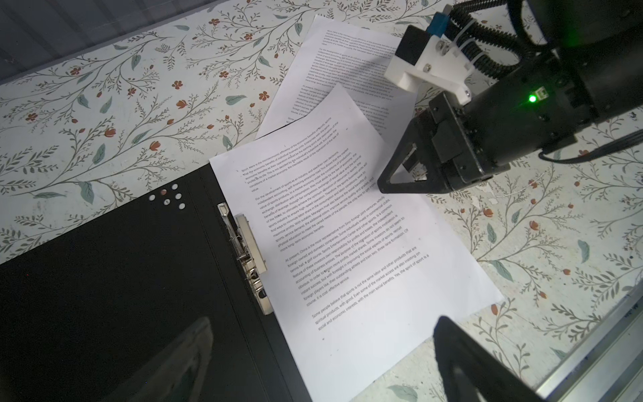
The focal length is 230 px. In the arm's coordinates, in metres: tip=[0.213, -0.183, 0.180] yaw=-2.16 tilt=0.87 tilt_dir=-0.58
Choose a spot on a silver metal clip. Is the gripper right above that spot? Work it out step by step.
Silver metal clip: at (248, 254)
Going straight down, the gripper lands at: (321, 314)
Gap right in the picture ≈ -0.083 m
Gap up in the picture ≈ 0.060 m
Picture right, in the arm's axes = (cos(yaw), sin(yaw)) = (cos(-2.16), sin(-2.16)) = (-0.556, -0.831)
Picture up, in the arm's axes = (-sin(yaw), cos(yaw)) = (0.831, -0.556)
Move = gap right × picture right + gap up × picture up = -0.083 × (-0.556, -0.831) + 0.060 × (0.831, -0.556) = (0.096, 0.036) m
New position = tip + move = (0.213, -0.183) + (0.096, 0.036) = (0.309, -0.147) m
Distance to move = √(0.096² + 0.036²) = 0.103 m
Lined up (within 0.02 m)? 0.103 ≥ 0.02, so no
